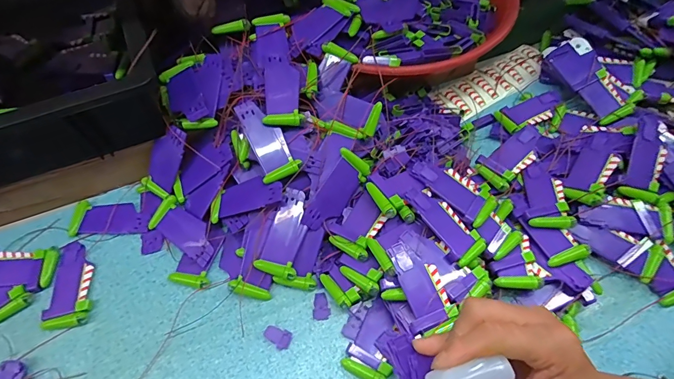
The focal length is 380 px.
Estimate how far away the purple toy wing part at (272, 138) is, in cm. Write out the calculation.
Edges: (250, 100), (283, 178)
True size ≈ 8.9 cm
Apparent size = sqrt((283 - 250)^2 + (178 - 100)^2) = 85 px
Distance from the camera = focal length * true size / apparent size = 380 * 8.9 / 85 = 39.8 cm
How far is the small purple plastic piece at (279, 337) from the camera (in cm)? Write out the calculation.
Edges: (264, 330), (290, 343)
True size ≈ 2.8 cm
Apparent size = sqrt((290 - 264)^2 + (343 - 330)^2) = 29 px
Distance from the camera = focal length * true size / apparent size = 380 * 2.8 / 29 = 36.7 cm
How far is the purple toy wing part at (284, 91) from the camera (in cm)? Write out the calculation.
Edges: (278, 57), (278, 125)
True size ≈ 7.2 cm
Apparent size = 125 - 57 = 68 px
Distance from the camera = focal length * true size / apparent size = 380 * 7.2 / 68 = 40.2 cm
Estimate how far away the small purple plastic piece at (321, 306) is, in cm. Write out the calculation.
Edges: (321, 292), (321, 320)
True size ≈ 2.9 cm
Apparent size = 320 - 292 = 28 px
Distance from the camera = focal length * true size / apparent size = 380 * 2.9 / 28 = 39.4 cm
